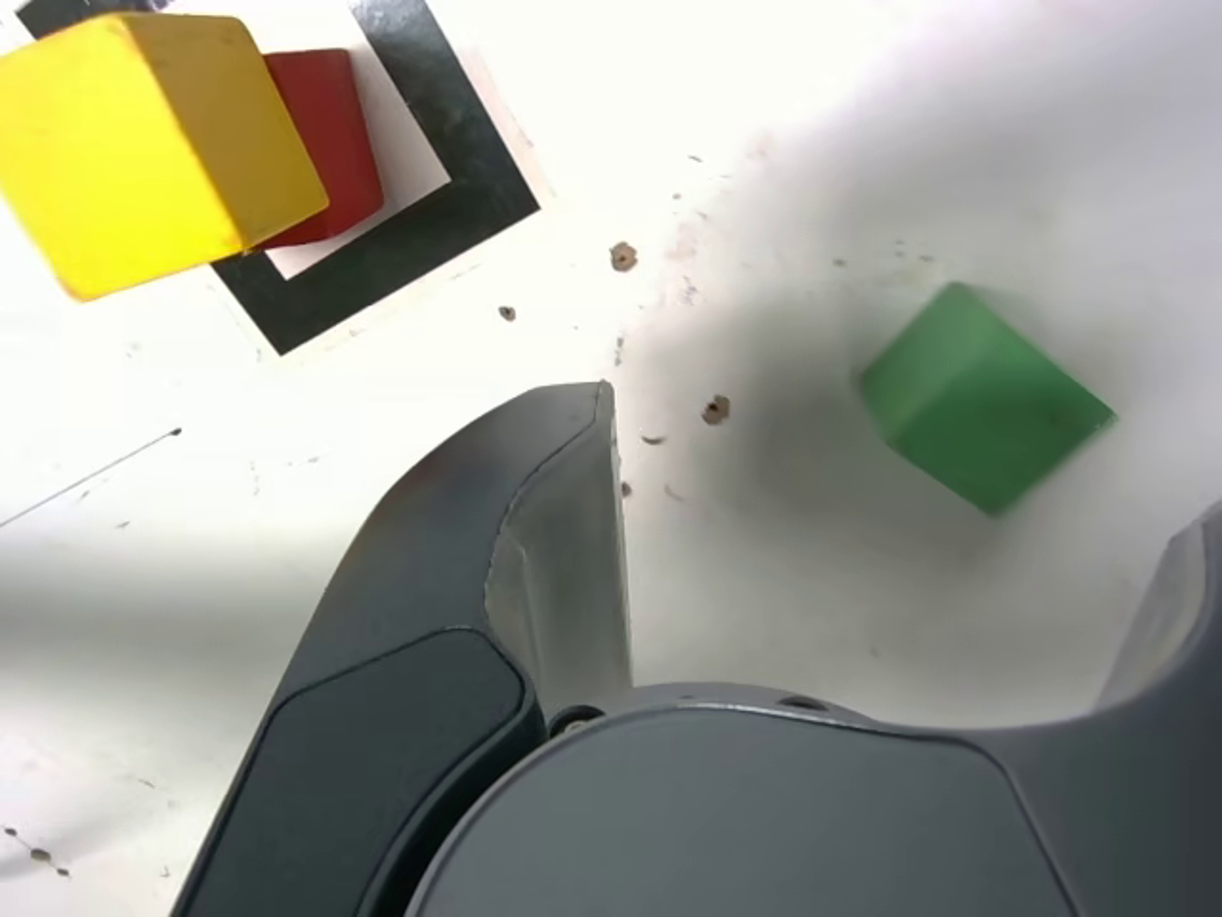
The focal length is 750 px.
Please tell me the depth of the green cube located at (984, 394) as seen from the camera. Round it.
Roughly 18 centimeters.

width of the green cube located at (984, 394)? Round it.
My estimate is 5 centimeters.

